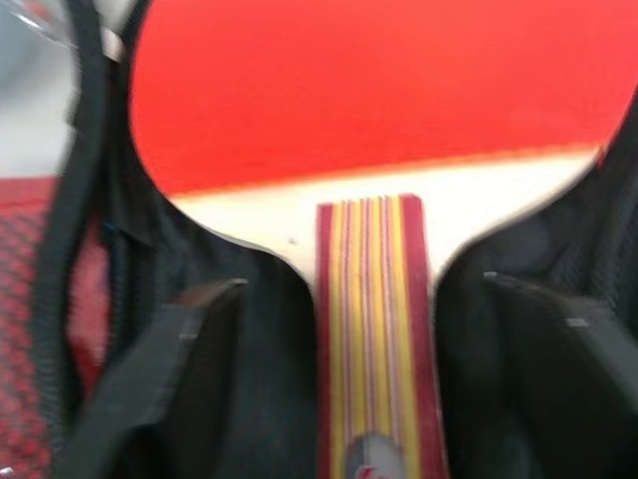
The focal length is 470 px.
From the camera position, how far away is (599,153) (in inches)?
4.70

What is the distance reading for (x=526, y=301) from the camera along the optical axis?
91mm

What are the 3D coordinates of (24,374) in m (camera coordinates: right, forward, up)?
(-0.084, 0.132, -0.039)

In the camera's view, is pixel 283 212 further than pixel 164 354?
Yes

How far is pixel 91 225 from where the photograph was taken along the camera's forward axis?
0.479 feet

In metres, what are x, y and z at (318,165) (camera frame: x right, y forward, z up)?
(0.000, 0.124, 0.019)

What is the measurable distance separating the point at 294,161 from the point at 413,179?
0.032 m

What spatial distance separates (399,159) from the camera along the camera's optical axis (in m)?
0.121

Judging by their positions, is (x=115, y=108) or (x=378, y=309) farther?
(x=115, y=108)

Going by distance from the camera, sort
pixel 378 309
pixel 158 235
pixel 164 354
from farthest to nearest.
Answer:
pixel 158 235 > pixel 378 309 > pixel 164 354

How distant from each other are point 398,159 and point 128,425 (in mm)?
88

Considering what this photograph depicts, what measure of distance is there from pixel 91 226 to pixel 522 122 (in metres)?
0.129

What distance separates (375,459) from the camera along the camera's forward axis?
0.303ft

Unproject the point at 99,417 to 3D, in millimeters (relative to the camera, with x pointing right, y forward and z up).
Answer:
(-28, 60, -23)

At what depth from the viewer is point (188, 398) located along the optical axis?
6.9 centimetres

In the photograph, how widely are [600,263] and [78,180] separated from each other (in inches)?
5.94

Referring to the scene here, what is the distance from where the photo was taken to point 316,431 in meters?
0.107

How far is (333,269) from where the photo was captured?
0.111 m

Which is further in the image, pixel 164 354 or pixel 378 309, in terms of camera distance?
pixel 378 309

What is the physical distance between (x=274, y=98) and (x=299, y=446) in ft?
0.303

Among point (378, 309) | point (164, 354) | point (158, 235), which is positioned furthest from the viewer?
point (158, 235)

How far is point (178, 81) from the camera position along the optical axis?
0.141 meters

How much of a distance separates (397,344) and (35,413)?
10.3cm
